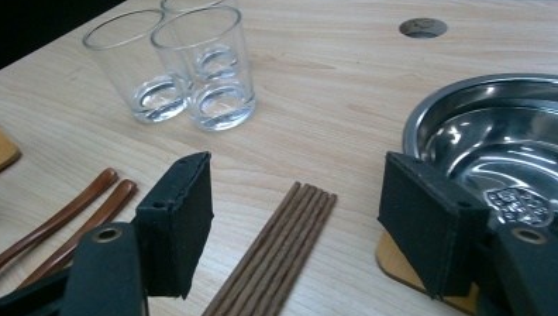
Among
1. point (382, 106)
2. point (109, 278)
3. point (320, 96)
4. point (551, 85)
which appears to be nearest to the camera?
point (109, 278)

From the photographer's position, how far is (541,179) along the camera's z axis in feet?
0.615

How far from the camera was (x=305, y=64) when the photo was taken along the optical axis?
330mm

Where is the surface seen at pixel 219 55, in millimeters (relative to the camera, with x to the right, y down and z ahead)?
(-45, -76, 227)

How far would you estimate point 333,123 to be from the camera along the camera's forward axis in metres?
0.261

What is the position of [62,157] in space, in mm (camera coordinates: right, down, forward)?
(-207, -1, 286)

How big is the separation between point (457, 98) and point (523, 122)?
4.3cm

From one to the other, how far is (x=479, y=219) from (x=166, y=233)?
70 mm

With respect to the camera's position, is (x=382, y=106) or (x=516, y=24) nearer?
(x=382, y=106)

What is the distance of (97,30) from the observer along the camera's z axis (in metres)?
0.272

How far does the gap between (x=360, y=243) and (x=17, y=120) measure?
1.312 ft

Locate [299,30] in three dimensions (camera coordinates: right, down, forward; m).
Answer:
(0.026, -0.162, 0.386)

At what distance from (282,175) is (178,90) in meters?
0.115

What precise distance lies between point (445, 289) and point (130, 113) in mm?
323

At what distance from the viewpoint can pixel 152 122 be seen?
0.984 ft

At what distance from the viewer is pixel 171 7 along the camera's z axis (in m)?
0.287

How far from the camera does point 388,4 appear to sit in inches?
15.58

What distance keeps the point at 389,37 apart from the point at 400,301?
28.1 cm

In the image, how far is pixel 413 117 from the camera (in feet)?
0.590

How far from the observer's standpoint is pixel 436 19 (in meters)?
0.353

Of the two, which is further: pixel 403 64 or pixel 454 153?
pixel 403 64

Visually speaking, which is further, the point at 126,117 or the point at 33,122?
the point at 33,122

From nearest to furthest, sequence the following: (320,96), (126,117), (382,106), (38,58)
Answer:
(382,106) → (320,96) → (126,117) → (38,58)
